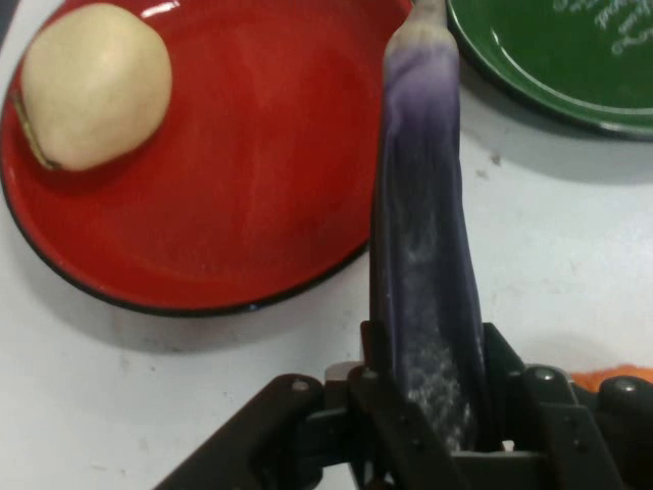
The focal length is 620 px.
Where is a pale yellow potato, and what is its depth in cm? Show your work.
Location: (95, 84)
Endpoints: (18, 117), (167, 53)
Apparent size = √((167 - 18)² + (117 - 53)²) = 162 px
Real size ≈ 8.5 cm
Depth = focal length · real size / apparent size = 620 · 8.5 / 162 = 32.5 cm
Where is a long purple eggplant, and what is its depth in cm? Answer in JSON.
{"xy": [423, 235], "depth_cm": 17.2}
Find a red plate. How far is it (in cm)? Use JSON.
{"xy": [256, 174], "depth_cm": 35.1}
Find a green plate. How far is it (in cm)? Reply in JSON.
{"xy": [571, 61], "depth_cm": 35.2}
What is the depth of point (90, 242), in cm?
33.8
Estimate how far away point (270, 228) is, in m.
0.34
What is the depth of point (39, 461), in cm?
31.2
